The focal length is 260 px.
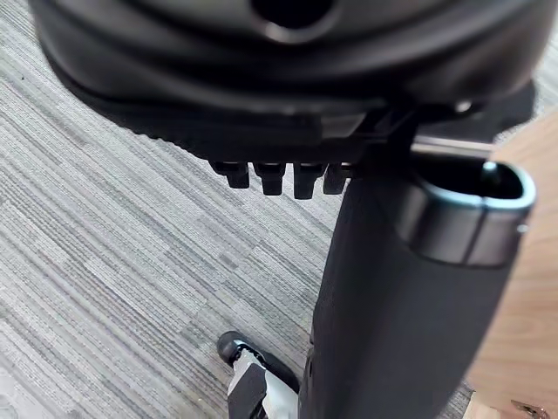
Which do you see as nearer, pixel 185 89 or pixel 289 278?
pixel 185 89

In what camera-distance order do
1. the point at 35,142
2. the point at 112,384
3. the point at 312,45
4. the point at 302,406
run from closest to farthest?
the point at 312,45 → the point at 302,406 → the point at 112,384 → the point at 35,142

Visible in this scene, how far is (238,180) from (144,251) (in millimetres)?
530

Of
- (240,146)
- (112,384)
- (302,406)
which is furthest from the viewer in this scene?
(112,384)

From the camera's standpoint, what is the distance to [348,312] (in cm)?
6.0

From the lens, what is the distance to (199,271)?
0.583m

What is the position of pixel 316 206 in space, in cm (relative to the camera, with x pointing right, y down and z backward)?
(6.7, -4.3, -67.8)

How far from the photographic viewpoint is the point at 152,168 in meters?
0.630

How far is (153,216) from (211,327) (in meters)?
0.283

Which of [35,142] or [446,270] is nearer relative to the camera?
[446,270]

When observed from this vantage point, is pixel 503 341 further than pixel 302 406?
Yes

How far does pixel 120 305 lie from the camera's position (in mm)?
539

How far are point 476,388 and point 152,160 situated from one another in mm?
886

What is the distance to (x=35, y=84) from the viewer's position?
25.21 inches

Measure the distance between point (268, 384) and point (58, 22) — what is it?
0.384 meters

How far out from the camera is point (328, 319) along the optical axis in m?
0.071

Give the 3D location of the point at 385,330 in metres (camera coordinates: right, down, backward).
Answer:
(0.020, 0.022, -0.053)

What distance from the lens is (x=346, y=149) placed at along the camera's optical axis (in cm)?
6.3

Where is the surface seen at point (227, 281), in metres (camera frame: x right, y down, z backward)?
(-0.143, 0.132, -0.588)

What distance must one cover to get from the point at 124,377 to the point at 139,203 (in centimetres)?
35.8

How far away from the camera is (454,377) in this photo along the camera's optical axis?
0.054 m

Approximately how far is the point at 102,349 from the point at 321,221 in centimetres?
53.9

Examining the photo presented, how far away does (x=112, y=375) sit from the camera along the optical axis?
1.651 ft
